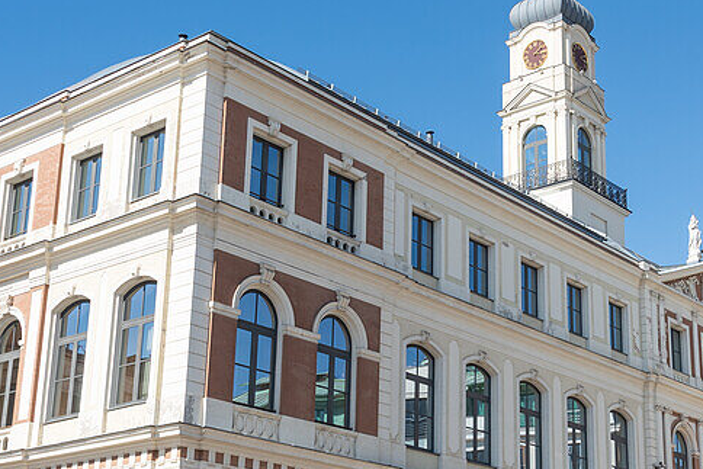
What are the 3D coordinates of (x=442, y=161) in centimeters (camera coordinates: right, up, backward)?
(287, 228, -3727)

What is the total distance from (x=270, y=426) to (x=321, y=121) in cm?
900

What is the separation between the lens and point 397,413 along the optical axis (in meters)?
33.6

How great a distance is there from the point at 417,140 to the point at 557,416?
10.5 metres

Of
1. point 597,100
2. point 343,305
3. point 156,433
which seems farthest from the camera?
point 597,100

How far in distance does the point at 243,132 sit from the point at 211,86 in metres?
1.45

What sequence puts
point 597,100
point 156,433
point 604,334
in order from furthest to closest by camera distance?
point 597,100 → point 604,334 → point 156,433

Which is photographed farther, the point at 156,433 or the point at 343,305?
the point at 343,305

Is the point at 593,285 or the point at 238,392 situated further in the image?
the point at 593,285

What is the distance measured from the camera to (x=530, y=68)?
187 ft

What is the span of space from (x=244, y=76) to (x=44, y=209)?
7246mm

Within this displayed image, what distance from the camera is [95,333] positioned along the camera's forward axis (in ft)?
102

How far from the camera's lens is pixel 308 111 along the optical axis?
33.3 meters

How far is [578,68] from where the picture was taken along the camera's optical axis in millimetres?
56623

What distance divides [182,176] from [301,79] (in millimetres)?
5067

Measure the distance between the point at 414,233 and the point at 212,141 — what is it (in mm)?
8315

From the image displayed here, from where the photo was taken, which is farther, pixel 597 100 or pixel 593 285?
pixel 597 100

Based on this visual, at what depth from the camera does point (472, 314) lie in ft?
121

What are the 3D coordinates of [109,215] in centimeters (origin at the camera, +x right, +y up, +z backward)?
(-638, 48, -3219)

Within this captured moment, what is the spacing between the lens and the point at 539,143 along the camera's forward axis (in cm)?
5555

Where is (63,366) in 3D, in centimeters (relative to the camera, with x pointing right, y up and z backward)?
(-757, -351, -3191)

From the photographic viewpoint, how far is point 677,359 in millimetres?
47303

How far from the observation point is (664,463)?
44.1 m
